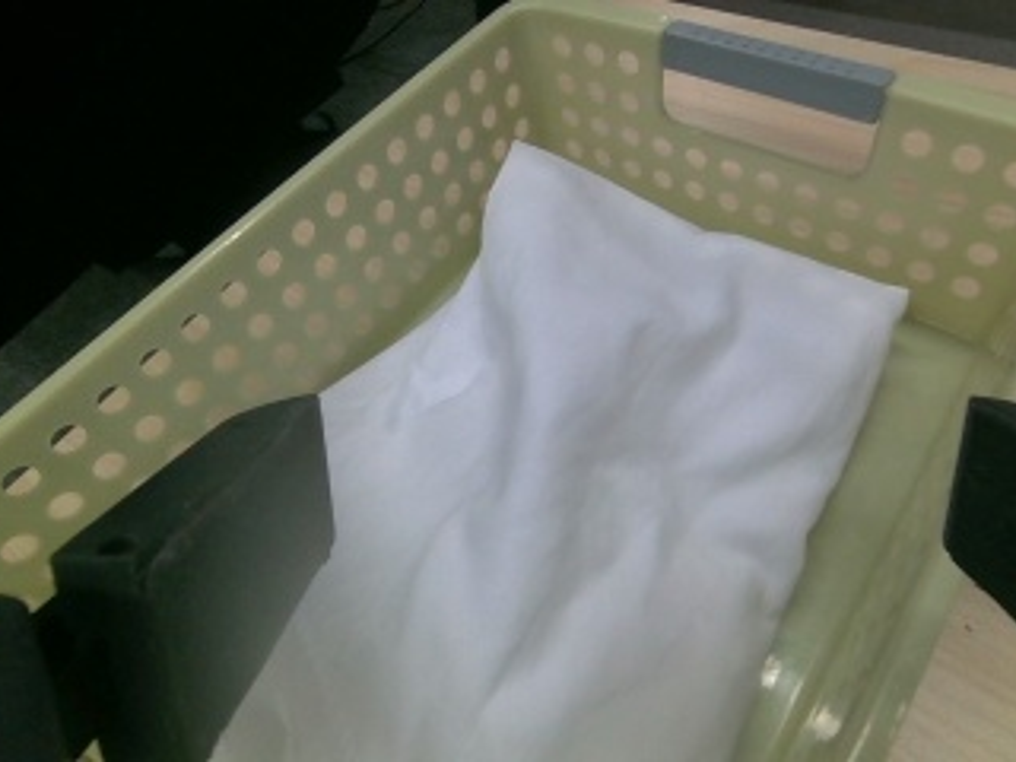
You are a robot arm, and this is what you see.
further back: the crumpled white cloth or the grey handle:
the grey handle
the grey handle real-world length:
7.8 cm
